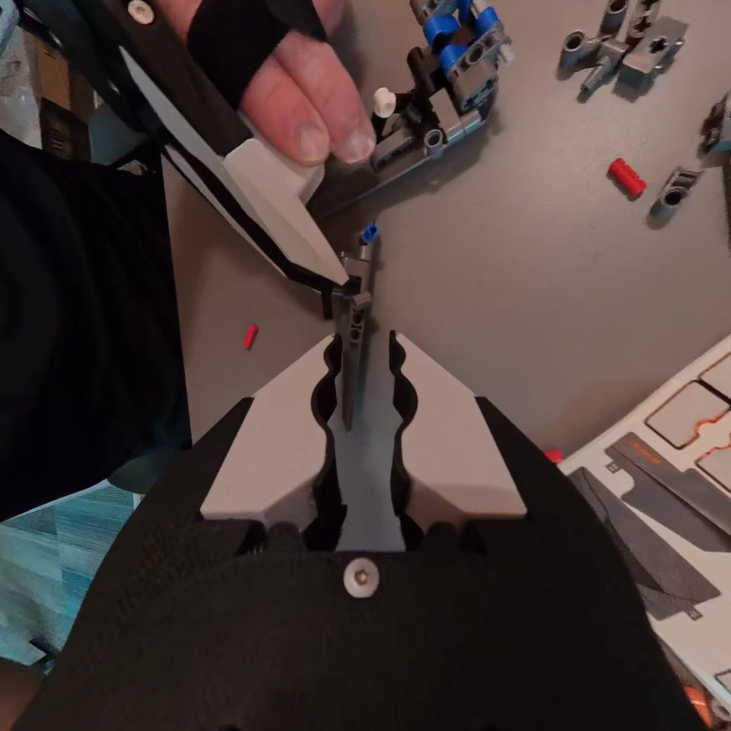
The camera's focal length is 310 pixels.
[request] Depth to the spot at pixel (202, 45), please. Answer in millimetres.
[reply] 98 millimetres
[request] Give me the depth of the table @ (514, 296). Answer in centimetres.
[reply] 13.7 centimetres
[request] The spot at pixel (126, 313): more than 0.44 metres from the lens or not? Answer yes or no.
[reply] no
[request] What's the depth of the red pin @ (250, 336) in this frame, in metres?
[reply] 0.196 metres
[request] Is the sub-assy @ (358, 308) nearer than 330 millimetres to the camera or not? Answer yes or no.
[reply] yes
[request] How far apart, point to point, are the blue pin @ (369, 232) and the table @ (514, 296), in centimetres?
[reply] 7.3 centimetres
